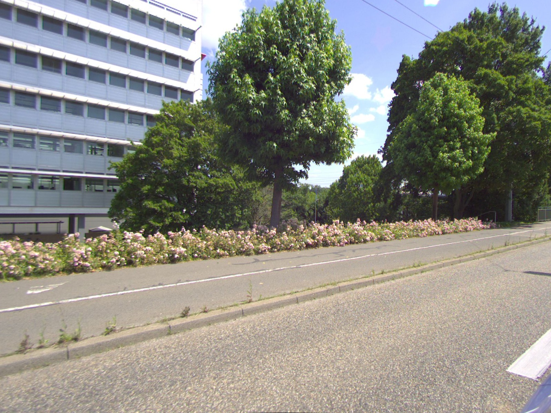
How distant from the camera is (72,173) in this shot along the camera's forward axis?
31254 millimetres

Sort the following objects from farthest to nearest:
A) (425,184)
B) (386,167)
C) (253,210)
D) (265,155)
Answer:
(253,210)
(386,167)
(425,184)
(265,155)

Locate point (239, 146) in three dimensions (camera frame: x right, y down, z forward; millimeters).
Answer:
(-1048, -1703, 10062)

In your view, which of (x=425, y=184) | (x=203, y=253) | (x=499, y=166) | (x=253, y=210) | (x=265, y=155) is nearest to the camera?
(x=203, y=253)

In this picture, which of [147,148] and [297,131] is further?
[147,148]

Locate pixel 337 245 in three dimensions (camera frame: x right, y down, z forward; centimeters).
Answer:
(199, 119, 1084)

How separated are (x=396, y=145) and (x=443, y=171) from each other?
3.18 m

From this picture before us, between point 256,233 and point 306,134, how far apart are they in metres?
3.04

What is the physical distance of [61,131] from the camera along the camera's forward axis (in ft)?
101

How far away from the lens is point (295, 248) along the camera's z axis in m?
9.76

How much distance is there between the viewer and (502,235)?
14.7m

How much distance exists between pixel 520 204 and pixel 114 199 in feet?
97.9

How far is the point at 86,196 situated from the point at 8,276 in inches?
1201

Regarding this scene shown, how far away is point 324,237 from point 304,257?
7.61ft

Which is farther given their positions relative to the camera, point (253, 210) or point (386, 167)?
point (253, 210)

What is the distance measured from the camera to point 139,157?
2108 cm

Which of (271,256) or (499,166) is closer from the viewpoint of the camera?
(271,256)

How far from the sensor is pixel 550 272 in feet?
24.6

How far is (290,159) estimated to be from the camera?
11.0 m

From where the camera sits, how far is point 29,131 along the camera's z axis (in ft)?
98.4

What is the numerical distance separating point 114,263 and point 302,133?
5803mm

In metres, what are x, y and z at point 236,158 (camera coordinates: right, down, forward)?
(-1.21, -1.47, 10.83)

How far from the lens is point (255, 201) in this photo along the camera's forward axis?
25.3 m
